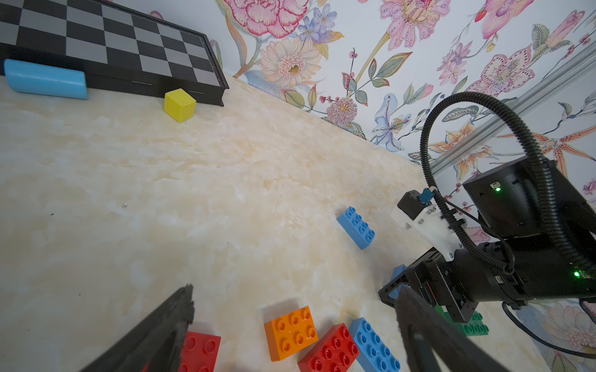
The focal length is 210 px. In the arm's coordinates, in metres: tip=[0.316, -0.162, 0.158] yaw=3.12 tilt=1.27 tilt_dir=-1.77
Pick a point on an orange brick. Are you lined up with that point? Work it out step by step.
Orange brick: at (290, 331)
Where the gripper would land, going straight down: (220, 341)
Offset right in the picture ≈ 0.067 m
Offset up in the picture ≈ 0.012 m
Picture right, in the arm's axes = (cos(yaw), sin(yaw)) = (cos(3.12), sin(3.12)) = (-1.000, 0.022)
Picture up, in the arm's axes = (-sin(yaw), cos(yaw)) = (-0.022, -1.000)
Move = offset right * picture right + offset up * picture up = 0.067 * (-1.000, 0.022) + 0.012 * (-0.022, -1.000) = (-0.067, -0.011) m
Target = tip + move = (0.316, -0.162) + (-0.067, -0.011) = (0.249, -0.173) m
Distance to move = sqrt((-0.067)^2 + (-0.011)^2) = 0.068 m
Lined up (within 0.02 m)? 0.068 >= 0.02, so no
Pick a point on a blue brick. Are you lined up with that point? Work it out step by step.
Blue brick: at (350, 221)
Where the gripper would land, going straight down: (220, 341)
Offset right in the picture ≈ 0.178 m
Offset up in the picture ≈ 0.167 m
Picture right, in the arm's axes = (cos(yaw), sin(yaw)) = (cos(3.12), sin(3.12)) = (-1.000, 0.022)
Picture up, in the arm's axes = (-sin(yaw), cos(yaw)) = (-0.022, -1.000)
Move = offset right * picture right + offset up * picture up = 0.178 * (-1.000, 0.022) + 0.167 * (-0.022, -1.000) = (-0.182, -0.163) m
Target = tip + move = (0.316, -0.162) + (-0.182, -0.163) = (0.134, -0.325) m
Distance to move = sqrt((-0.182)^2 + (-0.163)^2) = 0.244 m
Lined up (within 0.02 m)? 0.244 >= 0.02, so no
